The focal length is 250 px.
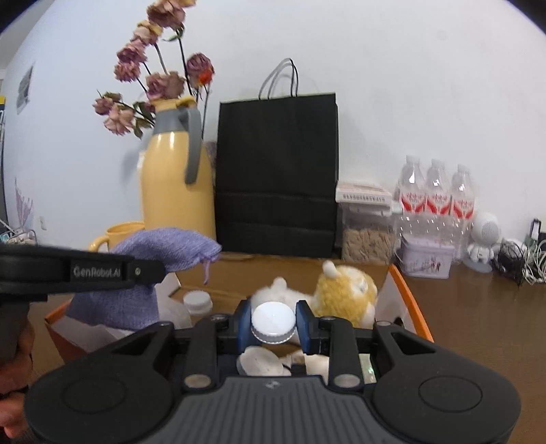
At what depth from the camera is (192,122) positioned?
0.344 m

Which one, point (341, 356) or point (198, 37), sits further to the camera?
point (198, 37)

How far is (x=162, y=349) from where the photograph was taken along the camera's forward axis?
2.78 inches

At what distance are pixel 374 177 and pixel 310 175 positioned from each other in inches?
6.92

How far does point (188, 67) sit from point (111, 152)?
21.55 inches

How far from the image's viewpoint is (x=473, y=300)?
325 millimetres

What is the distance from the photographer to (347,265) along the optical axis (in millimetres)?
309

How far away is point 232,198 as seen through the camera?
0.523 meters

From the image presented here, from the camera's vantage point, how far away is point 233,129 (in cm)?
48.5

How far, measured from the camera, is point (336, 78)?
0.476 meters

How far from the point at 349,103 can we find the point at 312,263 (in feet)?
1.322

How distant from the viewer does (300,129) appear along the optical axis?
1.439 ft

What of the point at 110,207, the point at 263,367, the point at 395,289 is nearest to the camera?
the point at 263,367

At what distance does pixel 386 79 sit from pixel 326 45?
0.163m

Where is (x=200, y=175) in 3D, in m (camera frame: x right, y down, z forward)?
(-0.125, -0.121, 0.409)

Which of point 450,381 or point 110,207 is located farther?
point 110,207

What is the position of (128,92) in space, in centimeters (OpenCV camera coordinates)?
(-49.2, -52.1, 63.8)

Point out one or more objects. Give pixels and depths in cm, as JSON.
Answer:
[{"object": "white-lidded jar", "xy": [197, 302], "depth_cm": 31.5}, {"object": "pouch", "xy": [164, 245], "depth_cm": 18.9}, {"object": "white-capped bottle", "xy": [273, 317], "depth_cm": 11.9}, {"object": "cereal container", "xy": [366, 235], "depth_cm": 44.2}, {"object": "small tin", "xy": [427, 258], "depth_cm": 41.1}, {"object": "box", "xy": [409, 300], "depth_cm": 21.5}]
